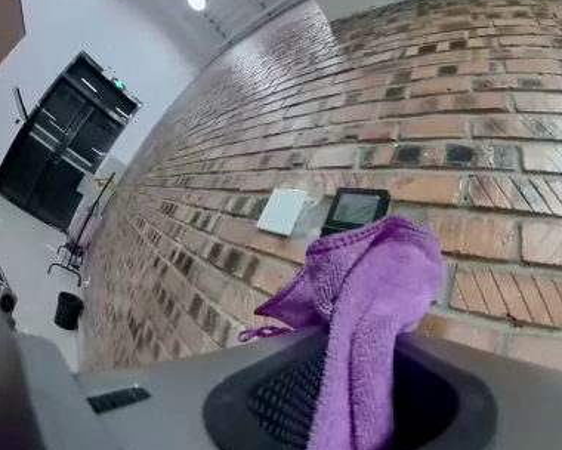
**How much is the distance from pixel <175, 279> to the cloth at <360, 330>? Write numbers in words.**
Sixty-four centimetres.

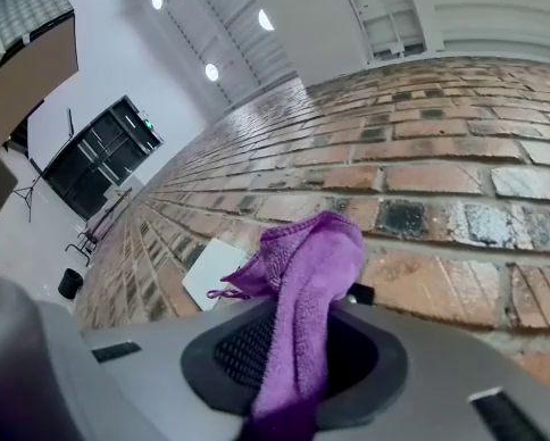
**How much is the distance from the cloth at <305, 281> to pixel <363, 207>? Write numbers in words.**
Twelve centimetres.

